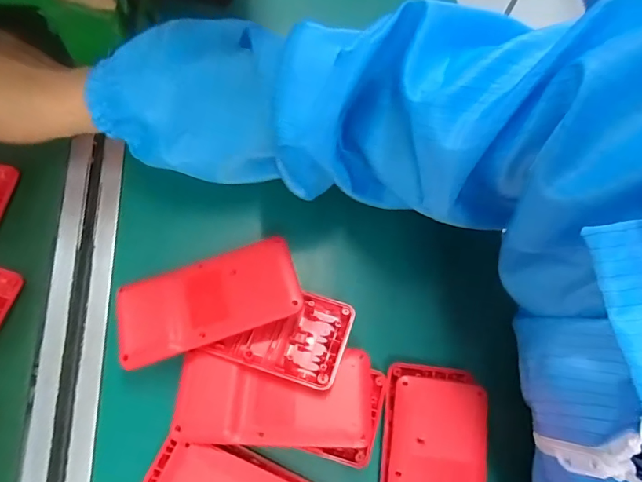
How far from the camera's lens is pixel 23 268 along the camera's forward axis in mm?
315

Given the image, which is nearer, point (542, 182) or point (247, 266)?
point (542, 182)

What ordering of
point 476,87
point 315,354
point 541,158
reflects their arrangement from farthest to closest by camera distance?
point 315,354 → point 476,87 → point 541,158

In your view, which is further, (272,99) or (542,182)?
(272,99)

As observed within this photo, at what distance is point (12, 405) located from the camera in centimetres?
29.1

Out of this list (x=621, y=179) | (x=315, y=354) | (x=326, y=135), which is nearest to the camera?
(x=621, y=179)

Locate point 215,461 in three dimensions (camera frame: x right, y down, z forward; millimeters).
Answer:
(-63, 133, 270)

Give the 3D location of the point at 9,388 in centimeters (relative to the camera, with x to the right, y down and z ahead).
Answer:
(-20.3, 9.6, 29.2)

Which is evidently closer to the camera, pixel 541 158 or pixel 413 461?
pixel 541 158

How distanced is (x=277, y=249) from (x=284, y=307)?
0.044m

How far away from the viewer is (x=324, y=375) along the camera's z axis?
27.8 cm

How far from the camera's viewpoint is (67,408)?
0.290m

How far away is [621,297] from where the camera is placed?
0.161 meters

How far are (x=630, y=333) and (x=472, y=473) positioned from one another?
17.1cm

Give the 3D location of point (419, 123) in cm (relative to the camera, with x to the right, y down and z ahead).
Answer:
(5.1, -6.0, 23.2)

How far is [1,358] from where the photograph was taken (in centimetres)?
29.7

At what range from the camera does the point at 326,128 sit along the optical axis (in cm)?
26.2

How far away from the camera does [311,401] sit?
0.280 m

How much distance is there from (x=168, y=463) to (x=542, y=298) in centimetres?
23.8

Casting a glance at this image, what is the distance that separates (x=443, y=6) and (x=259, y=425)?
0.263 meters

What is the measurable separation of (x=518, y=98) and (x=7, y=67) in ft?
1.082

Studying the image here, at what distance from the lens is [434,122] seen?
22.9cm

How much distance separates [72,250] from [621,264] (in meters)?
0.331
